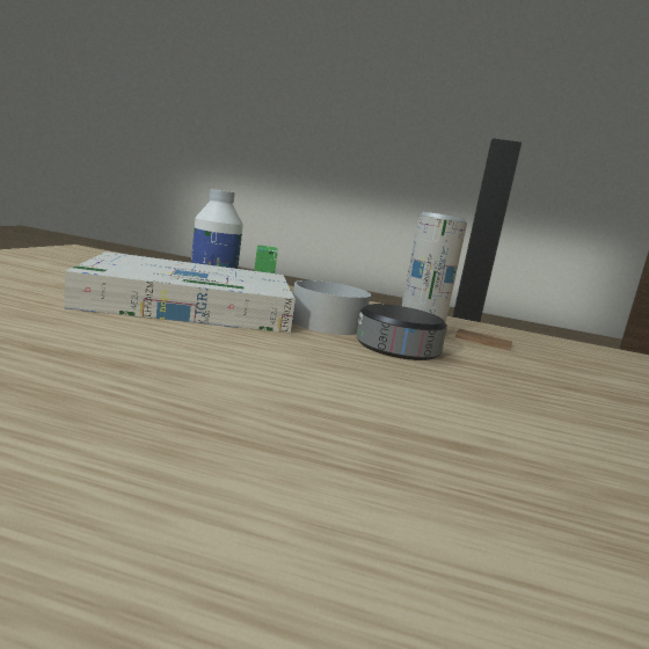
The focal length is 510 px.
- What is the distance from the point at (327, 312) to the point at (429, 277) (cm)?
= 12.6
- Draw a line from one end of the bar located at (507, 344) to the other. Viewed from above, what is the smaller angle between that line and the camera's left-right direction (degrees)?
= 24
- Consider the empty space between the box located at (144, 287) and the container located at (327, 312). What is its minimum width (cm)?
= 0.5
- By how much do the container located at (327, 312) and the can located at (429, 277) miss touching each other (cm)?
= 4.8
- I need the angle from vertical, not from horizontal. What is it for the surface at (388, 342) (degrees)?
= 0
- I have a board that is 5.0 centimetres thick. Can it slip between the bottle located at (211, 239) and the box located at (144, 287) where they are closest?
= No
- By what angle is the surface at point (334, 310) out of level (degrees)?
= 87
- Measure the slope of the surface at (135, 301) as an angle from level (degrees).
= 90
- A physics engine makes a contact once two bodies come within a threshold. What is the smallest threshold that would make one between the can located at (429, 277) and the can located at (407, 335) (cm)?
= 2.9
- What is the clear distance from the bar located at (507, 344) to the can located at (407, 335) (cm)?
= 7.3
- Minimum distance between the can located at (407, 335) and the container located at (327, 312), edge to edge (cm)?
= 0.5
